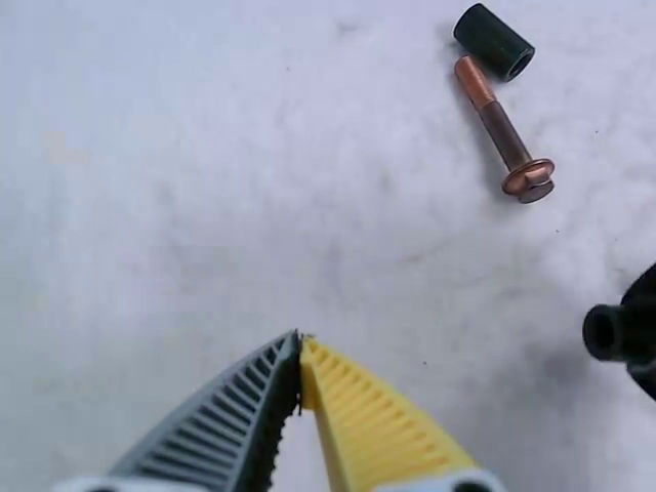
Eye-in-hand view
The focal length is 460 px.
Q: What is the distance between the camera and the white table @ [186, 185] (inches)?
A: 7.5 in
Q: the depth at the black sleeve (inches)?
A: 8.0 in
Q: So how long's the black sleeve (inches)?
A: 1.4 in
